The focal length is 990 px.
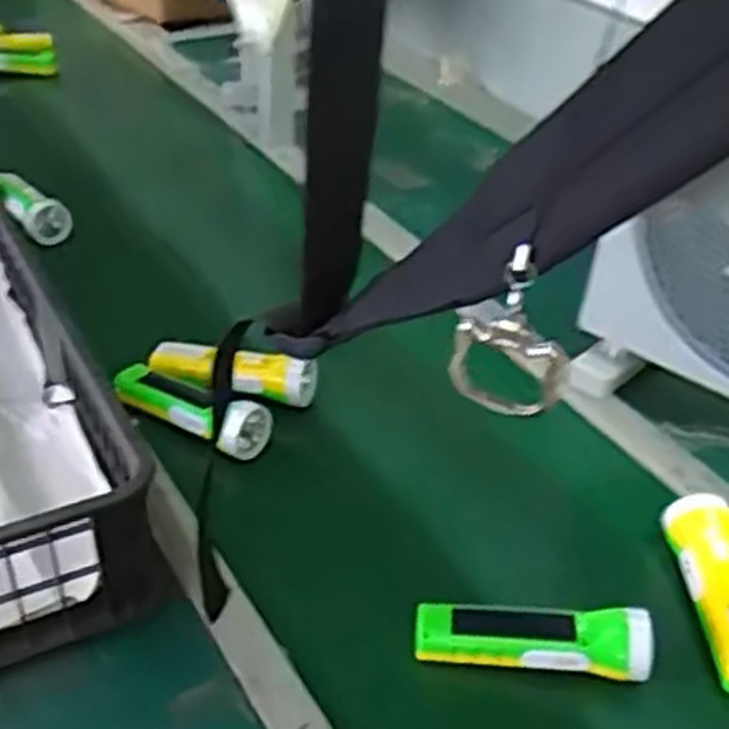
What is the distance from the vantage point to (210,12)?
1.79m

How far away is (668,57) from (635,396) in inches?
31.44

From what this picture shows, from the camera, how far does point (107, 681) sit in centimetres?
72.4

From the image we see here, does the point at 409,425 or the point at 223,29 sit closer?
the point at 409,425

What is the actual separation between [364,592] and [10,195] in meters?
0.67

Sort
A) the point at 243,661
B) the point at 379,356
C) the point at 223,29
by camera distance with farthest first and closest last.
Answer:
1. the point at 223,29
2. the point at 379,356
3. the point at 243,661

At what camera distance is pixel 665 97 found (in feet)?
0.92

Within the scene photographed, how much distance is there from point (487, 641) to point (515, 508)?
28.6 cm

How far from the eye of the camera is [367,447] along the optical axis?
3.404 ft

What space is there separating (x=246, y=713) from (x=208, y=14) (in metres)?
1.40

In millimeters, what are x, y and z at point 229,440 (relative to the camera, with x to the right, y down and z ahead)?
(-129, 74, 931)

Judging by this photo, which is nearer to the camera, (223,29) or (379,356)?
(379,356)

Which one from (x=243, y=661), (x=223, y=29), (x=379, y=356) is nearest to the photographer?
(x=243, y=661)

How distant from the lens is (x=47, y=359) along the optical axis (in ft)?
3.27

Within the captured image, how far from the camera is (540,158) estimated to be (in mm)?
317

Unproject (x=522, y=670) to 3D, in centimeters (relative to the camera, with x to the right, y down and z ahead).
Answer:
(11.9, 23.4, 74.8)

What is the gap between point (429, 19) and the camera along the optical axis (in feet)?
1.25

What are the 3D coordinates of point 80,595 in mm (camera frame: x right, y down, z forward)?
(-217, 177, 724)

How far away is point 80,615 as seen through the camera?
2.460ft

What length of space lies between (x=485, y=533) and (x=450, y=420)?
12.5cm

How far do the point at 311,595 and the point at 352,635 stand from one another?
0.208 ft

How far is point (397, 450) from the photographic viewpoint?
3.392 ft
